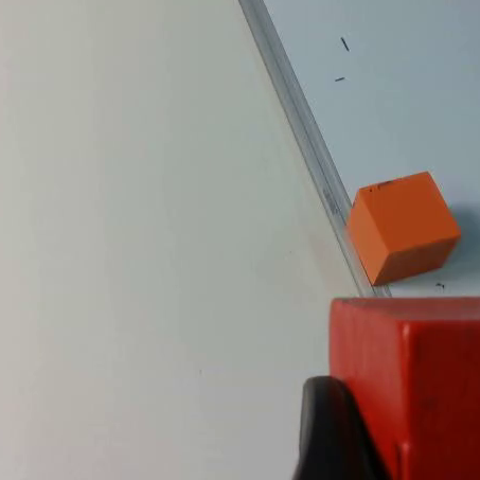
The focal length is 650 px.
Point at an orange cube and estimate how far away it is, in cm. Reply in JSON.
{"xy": [404, 230], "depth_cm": 39.2}
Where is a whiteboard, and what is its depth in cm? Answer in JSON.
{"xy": [458, 67], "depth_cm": 52.6}
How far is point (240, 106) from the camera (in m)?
0.508
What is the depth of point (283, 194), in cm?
47.0
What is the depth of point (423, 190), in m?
0.406
